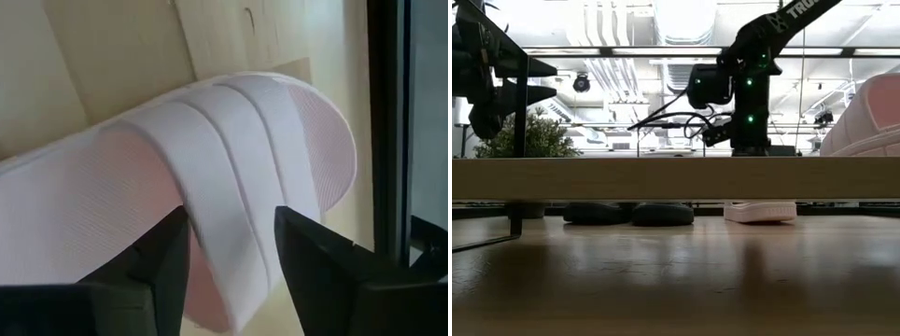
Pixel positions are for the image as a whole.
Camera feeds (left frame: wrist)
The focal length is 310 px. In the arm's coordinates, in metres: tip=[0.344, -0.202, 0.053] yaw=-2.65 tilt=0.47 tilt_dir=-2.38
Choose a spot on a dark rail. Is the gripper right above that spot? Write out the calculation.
Dark rail: at (387, 140)
Going straight down, the gripper lands at: (241, 218)
Error right in the image ≈ 0.157 m
Error up in the image ≈ 0.012 m
Image right, in the arm's axes = (cos(yaw), sin(yaw)) = (cos(-2.65), sin(-2.65)) = (-0.882, -0.472)
Image up, in the arm's axes = (-sin(yaw), cos(yaw)) = (0.472, -0.882)
Move = error right * image right + error up * image up = 0.157 * (-0.882, -0.472) + 0.012 * (0.472, -0.882) = (-0.133, -0.085) m
Target = tip + move = (0.344, -0.202) + (-0.133, -0.085) = (0.211, -0.287) m
Length of the move = sqrt((-0.133)^2 + (-0.085)^2) = 0.158 m
Lined up (within 0.02 m)? 0.158 >= 0.02, so no
